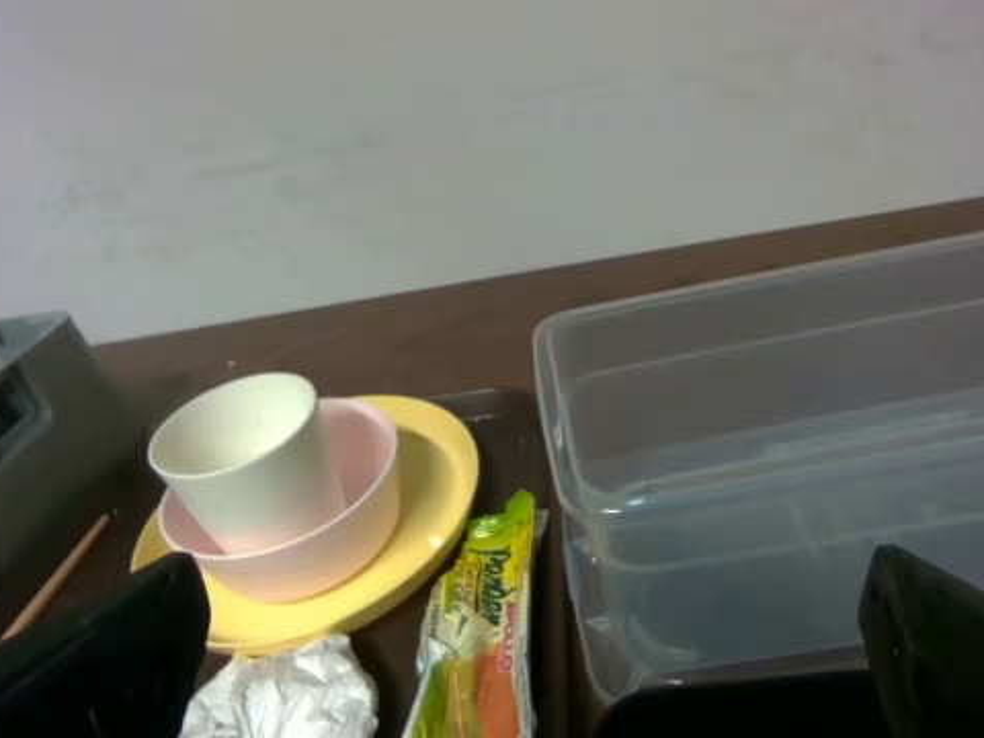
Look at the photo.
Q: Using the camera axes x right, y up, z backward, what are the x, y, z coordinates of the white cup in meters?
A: (-0.102, -0.045, -0.275)
